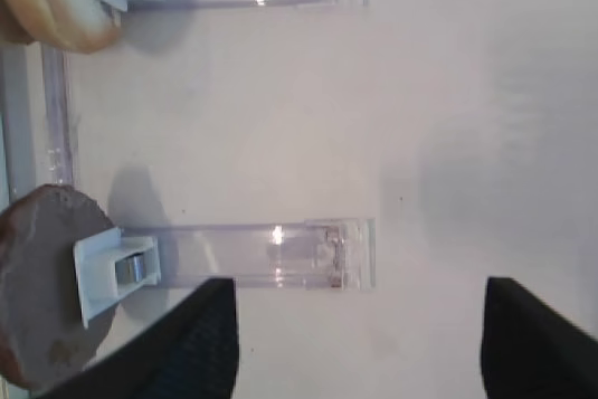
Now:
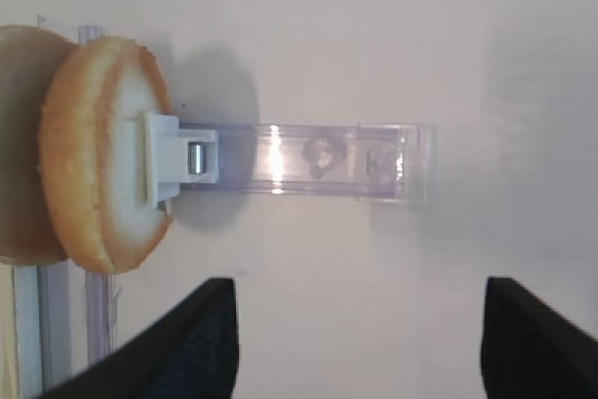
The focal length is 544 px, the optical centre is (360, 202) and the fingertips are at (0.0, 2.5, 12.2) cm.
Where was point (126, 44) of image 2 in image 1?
out of view
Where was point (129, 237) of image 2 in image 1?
[73, 11]
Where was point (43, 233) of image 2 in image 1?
out of view
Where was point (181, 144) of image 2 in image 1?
out of view
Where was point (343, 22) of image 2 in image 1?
out of view
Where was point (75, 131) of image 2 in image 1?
out of view
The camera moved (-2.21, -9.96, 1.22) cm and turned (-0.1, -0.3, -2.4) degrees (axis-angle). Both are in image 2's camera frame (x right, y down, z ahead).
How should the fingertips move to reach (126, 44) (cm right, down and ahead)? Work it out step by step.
In image 1: out of view, so can't triangulate
Estimated depth ≈ 20.5 cm
Right of the camera = (x - centre x) × depth / focal length = (126 - 360) × 20.5 / 544 = -8.8 cm
Down from the camera = (y - centre y) × depth / focal length = (44 - 202) × 20.5 / 544 = -6.0 cm
Offset = (right, down, depth) - fingertips = (-8.8, -6.0, 20.5) - (0.0, 2.5, 12.2) = (-8.8, -8.5, 8.3) cm
Between the fingers? no
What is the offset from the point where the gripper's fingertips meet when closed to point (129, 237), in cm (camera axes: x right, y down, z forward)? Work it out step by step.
In image 1: (73, 11)
Lens distortion: small
Without the rotation = (73, 11) rotated by (0.1, 0.3, 2.4) degrees = (85, -1)
Parallax in y = -1 - 237 = -238 px
Pixels from centre = -1 - 202 = -203 px
Depth = (focal length × move down - pixels from centre × move ahead) / parallax = (544 × (-9.96) - (-203) × 1.22) / (-238) = (-5418.24 - (-247.66)) / (-238) = -5170.58 / (-238) = 21.7 cm
Right of the camera = (x - centre x) × depth / focal length = (129 - 360) × 21.7 / 544 = -9.2 cm
Down from the camera = (y - centre y) × depth / focal length = (237 - 202) × 21.7 / 544 = 1.4 cm
Offset = (right, down, depth) - fingertips = (-9.2, 1.4, 21.7) - (0.0, 2.5, 12.2) = (-9.2, -1.1, 9.5) cm
Between the fingers? no
